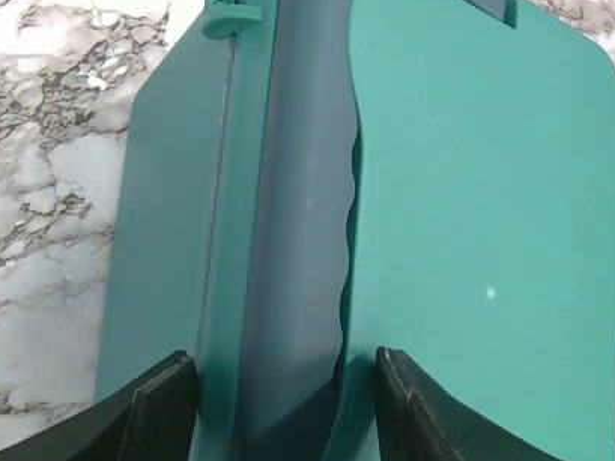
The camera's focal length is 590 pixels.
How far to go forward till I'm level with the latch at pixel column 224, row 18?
68 millimetres
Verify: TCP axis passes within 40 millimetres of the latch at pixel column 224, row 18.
No
